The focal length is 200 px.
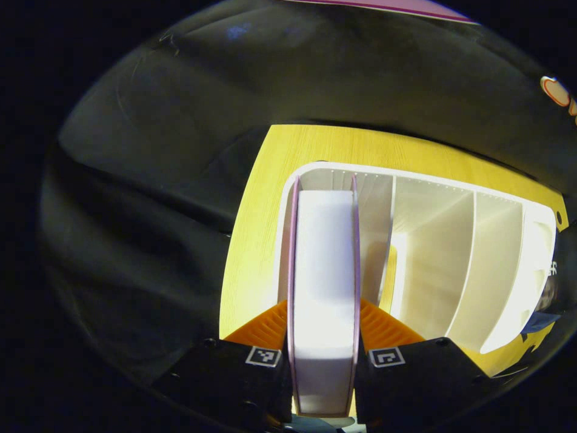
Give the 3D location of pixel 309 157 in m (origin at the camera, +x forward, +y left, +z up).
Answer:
(0.359, -0.037, 0.130)

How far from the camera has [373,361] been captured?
5.0 cm

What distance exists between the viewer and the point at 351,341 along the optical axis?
0.256 ft

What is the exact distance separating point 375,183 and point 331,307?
4.59 inches

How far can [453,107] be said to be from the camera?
0.580ft

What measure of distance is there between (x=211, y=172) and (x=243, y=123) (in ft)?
0.475

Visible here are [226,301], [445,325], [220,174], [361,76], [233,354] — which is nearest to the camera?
[233,354]

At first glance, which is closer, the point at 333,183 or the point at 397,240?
the point at 333,183

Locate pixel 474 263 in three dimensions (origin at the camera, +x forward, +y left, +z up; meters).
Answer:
(0.161, -0.244, -0.072)

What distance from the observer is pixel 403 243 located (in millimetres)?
259

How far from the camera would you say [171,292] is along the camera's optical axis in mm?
456

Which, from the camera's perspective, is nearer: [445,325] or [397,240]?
[445,325]

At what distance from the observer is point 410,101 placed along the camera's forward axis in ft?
0.705

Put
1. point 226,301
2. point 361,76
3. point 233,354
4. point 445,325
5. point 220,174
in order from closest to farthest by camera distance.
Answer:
point 233,354
point 445,325
point 361,76
point 226,301
point 220,174

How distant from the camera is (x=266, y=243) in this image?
323 mm

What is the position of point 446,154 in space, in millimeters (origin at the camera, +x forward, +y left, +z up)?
(300, -338, 161)

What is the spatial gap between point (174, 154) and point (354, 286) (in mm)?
399

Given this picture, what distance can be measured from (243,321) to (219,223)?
0.334 m

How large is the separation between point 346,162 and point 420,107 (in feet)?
0.606

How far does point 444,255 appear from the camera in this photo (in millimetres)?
149

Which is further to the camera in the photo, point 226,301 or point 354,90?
point 226,301

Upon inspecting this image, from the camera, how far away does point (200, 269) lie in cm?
54.3

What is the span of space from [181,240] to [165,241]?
0.179 ft
